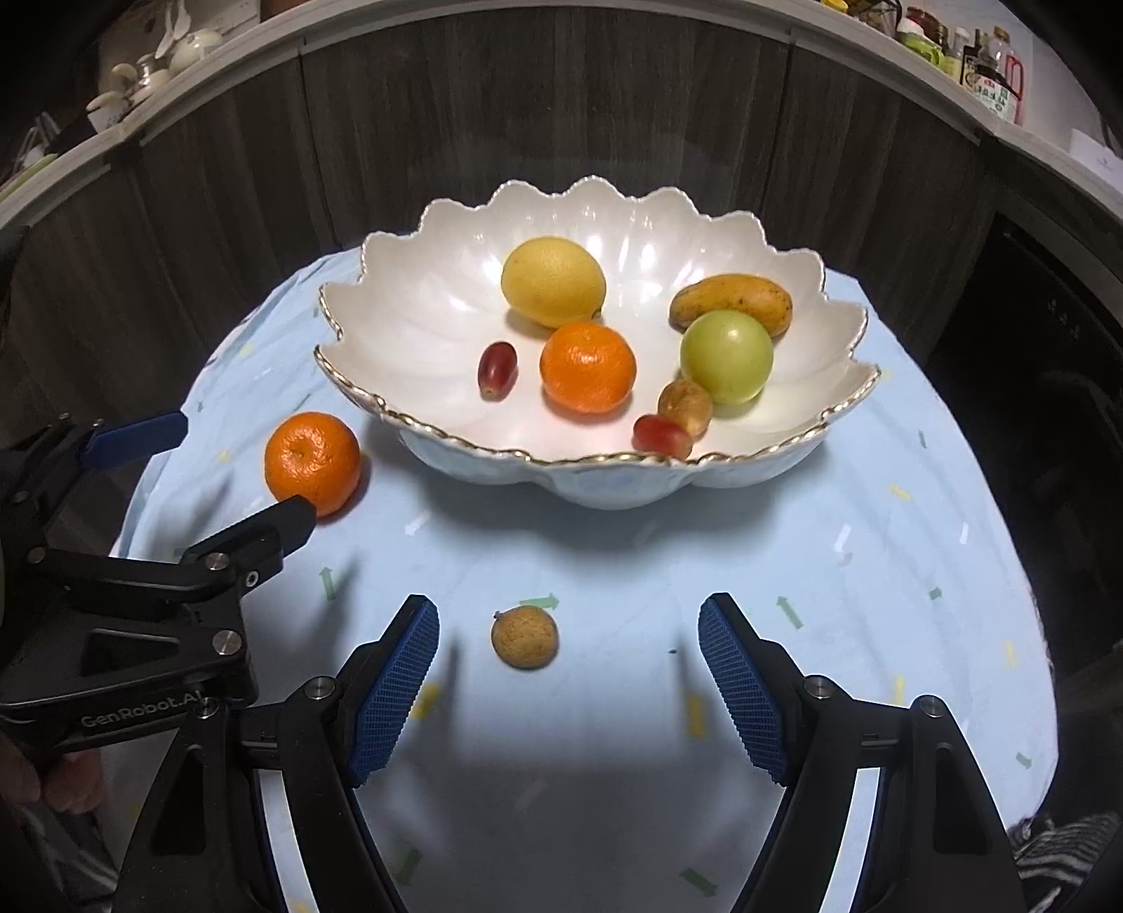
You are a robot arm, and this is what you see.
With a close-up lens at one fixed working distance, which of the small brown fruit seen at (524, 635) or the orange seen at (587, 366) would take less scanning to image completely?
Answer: the small brown fruit
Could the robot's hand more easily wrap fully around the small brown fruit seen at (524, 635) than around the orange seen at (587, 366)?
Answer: yes
